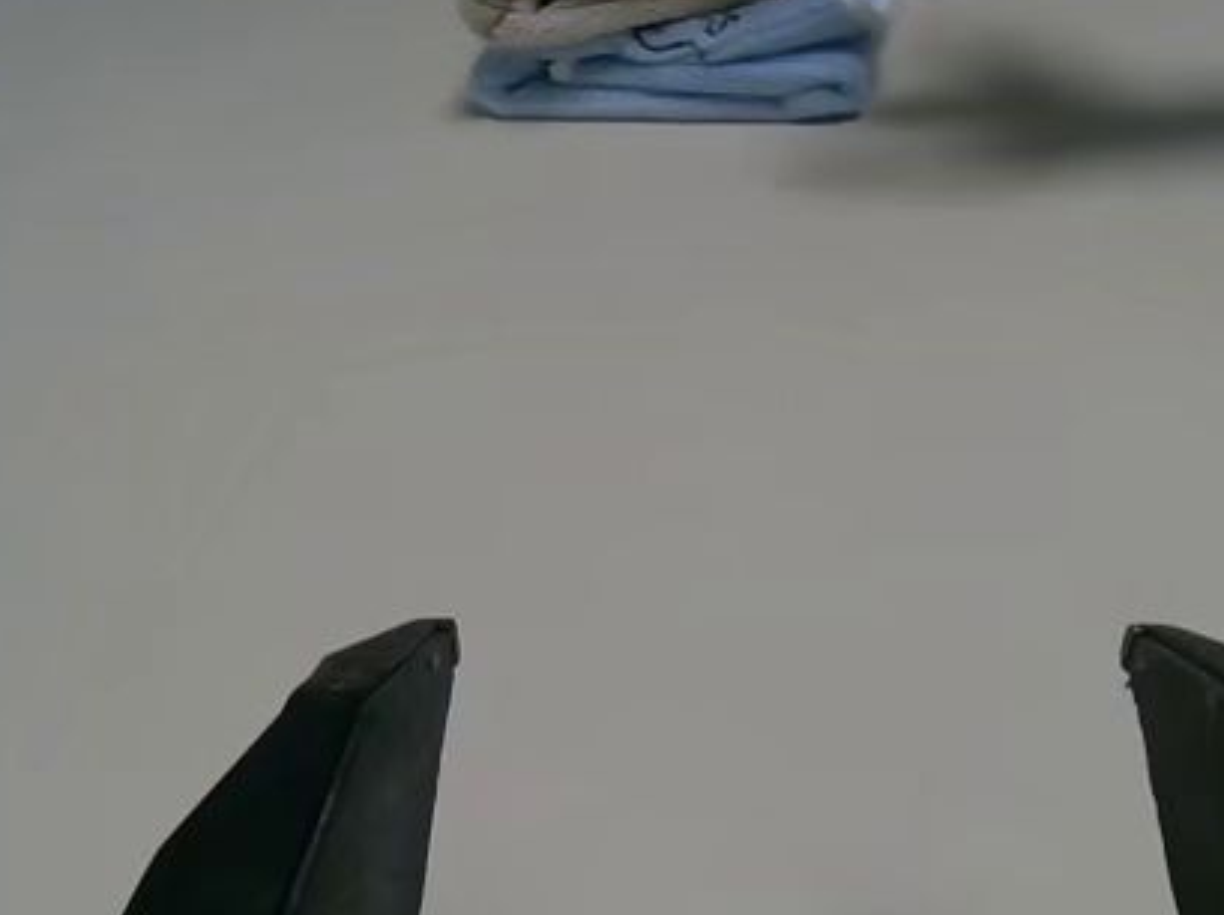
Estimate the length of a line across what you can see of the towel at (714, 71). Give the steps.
Physical size ~ 16.1 cm
Edges: (513, 119), (880, 33)
Apparent size = sqrt((880 - 513)**2 + (119 - 33)**2) = 377 px
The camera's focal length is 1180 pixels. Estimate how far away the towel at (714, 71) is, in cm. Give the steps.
Depth = focal length * physical size / apparent size = 1180 * 16.1 / 377 = 50.4 cm
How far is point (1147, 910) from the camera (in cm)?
20.1
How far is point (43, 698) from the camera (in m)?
0.259
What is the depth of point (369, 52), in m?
0.605
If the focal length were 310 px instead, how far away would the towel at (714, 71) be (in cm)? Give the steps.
Depth = focal length * physical size / apparent size = 310 * 16.1 / 377 = 13.2 cm
